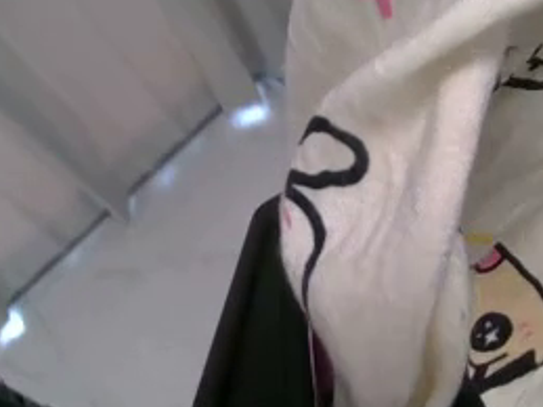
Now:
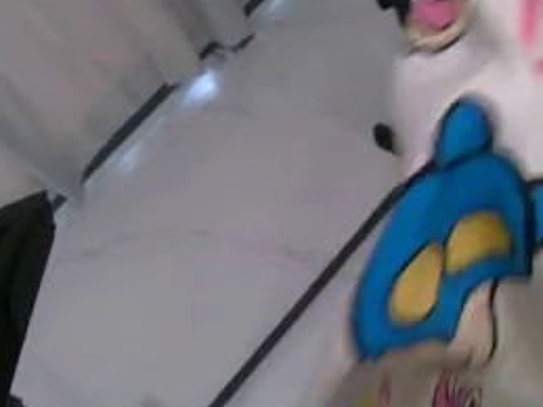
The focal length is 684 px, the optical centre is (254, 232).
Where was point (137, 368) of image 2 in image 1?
[173, 390]
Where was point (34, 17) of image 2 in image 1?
[94, 42]
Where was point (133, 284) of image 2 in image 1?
[171, 306]
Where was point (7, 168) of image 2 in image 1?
[55, 184]
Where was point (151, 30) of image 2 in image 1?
[204, 58]
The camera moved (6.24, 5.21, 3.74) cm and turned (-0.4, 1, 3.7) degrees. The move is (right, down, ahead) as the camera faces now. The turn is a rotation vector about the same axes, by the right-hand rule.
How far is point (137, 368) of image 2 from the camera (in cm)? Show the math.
Same point in image 1: (173, 390)
Lens distortion: small
Corrected for the turn = (173, 390) rotated by (0.4, -1, -3.7) degrees = (171, 391)
Shift in x = 171 − 137 = 34 px
Pixels from centre = 171 − 254 = -83 px
Depth = (focal length × move right − pixels from centre × move ahead) / shift = (684 × 6.24 − (-83) × 3.74) / 34 = (4268.16 − (-310.42)) / 34 = 4578.58 / 34 = 134.7 cm
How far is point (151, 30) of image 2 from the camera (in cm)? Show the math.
Same point in image 1: (204, 58)
Lens distortion: small
Corrected for the turn = (204, 58) rotated by (0.4, -1, -3.7) degrees = (181, 57)
Shift in x = 181 − 151 = 30 px
Pixels from centre = 181 − 254 = -73 px
Depth = (focal length × move right − pixels from centre × move ahead) / shift = (684 × 6.24 − (-73) × 3.74) / 30 = (4268.16 − (-273.02)) / 30 = 4541.18 / 30 = 151.4 cm
